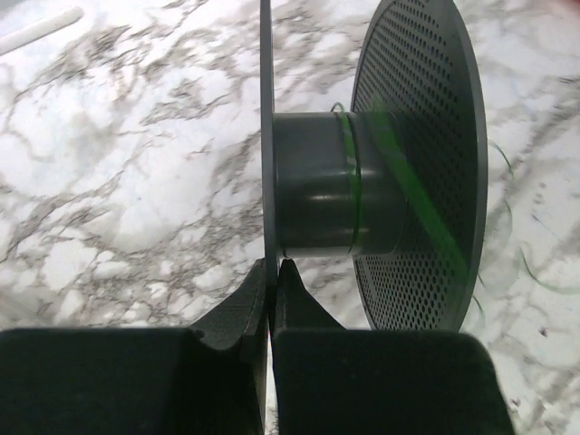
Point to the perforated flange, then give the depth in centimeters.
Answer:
[426,136], 14.9 centimeters

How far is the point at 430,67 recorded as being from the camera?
0.469ft

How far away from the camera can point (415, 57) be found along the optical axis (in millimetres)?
154

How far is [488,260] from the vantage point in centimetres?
37.3

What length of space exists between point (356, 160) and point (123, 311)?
29.6cm

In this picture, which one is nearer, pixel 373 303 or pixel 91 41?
pixel 373 303

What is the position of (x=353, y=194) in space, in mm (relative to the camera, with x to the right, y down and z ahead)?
(28, -13, 166)

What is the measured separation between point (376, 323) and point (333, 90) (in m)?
0.26

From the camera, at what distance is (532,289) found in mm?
374

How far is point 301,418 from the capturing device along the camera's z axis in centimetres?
2.9

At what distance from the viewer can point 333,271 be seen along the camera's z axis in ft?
1.19

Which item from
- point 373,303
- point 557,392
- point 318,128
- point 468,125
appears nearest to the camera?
point 468,125

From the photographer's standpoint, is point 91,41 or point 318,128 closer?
point 318,128

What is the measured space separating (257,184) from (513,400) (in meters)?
0.35

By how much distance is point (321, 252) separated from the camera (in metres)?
0.18

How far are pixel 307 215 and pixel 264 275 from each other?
5.2cm

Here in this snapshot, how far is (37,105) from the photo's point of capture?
353 mm

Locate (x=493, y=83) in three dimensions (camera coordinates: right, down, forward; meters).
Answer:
(0.215, -0.148, 0.378)

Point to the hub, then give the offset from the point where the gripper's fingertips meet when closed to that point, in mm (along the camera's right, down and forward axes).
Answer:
(313, 181), offset (16, -37, 15)
